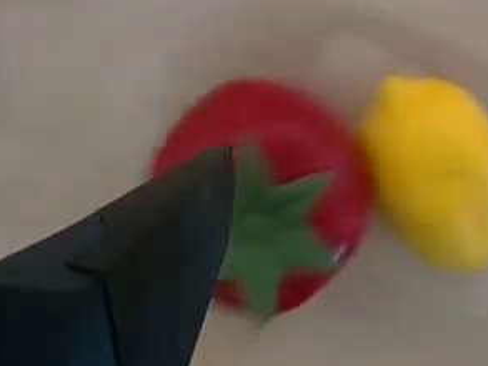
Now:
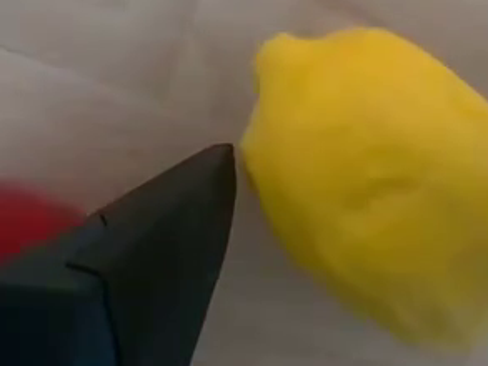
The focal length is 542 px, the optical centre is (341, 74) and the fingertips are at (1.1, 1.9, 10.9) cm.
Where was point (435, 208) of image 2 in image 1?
[474, 192]
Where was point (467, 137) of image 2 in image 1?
out of view
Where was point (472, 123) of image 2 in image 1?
out of view
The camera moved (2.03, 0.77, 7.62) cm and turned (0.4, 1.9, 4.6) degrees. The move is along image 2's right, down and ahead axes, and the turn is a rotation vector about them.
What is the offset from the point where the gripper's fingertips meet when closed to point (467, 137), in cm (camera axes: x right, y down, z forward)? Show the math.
Match in image 1: out of view, so can't triangulate
Estimated depth ≈ 9.6 cm
Right of the camera = (x - centre x) × depth / focal length = (467 - 341) × 9.6 / 542 = 2.2 cm
Down from the camera = (y - centre y) × depth / focal length = (137 - 74) × 9.6 / 542 = 1.1 cm
From the fingertips = (right, down, depth) - fingertips = (2.2, 1.1, 9.6) - (1.1, 1.9, 10.9) = (1.1, -0.8, -1.3) cm
Between the fingers? maybe
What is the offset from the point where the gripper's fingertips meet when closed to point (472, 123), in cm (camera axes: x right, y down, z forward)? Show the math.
Match in image 1: out of view, so can't triangulate
Estimated depth ≈ 9.7 cm
Right of the camera = (x - centre x) × depth / focal length = (472 - 341) × 9.7 / 542 = 2.3 cm
Down from the camera = (y - centre y) × depth / focal length = (123 - 74) × 9.7 / 542 = 0.9 cm
From the fingertips = (right, down, depth) - fingertips = (2.3, 0.9, 9.7) - (1.1, 1.9, 10.9) = (1.2, -1.0, -1.2) cm
Between the fingers? maybe
